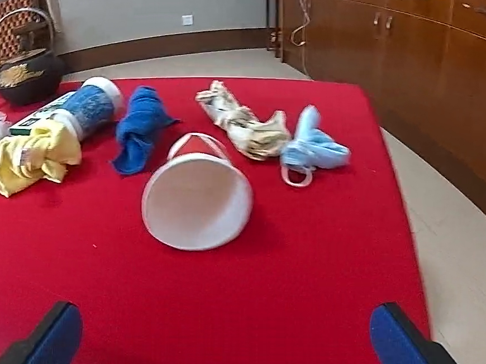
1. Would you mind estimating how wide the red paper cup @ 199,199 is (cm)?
Maybe 7.0 cm.
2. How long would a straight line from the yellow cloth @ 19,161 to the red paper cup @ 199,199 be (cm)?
Roughly 20.8 cm.
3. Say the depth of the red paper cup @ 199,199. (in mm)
Maybe 229 mm.
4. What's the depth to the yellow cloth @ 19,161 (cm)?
I'd say 30.1 cm.
